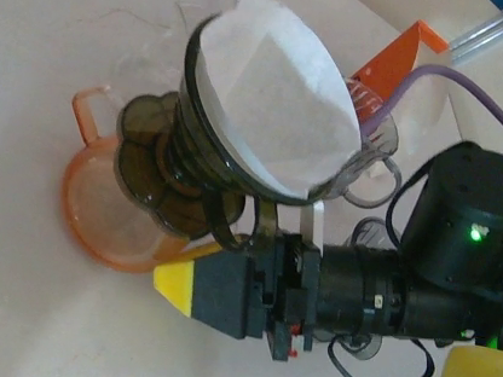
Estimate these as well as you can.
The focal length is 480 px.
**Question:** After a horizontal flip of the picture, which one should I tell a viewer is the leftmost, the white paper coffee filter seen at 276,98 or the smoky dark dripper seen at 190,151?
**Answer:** the white paper coffee filter

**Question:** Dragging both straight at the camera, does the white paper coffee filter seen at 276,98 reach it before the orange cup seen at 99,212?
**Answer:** yes

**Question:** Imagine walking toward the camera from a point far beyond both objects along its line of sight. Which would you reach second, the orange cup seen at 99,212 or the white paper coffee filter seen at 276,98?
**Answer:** the white paper coffee filter

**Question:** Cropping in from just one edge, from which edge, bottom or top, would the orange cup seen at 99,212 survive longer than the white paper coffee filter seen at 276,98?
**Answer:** top

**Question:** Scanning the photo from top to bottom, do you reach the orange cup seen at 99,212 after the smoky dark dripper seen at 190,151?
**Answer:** yes

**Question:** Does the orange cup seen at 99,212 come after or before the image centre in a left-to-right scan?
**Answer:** before

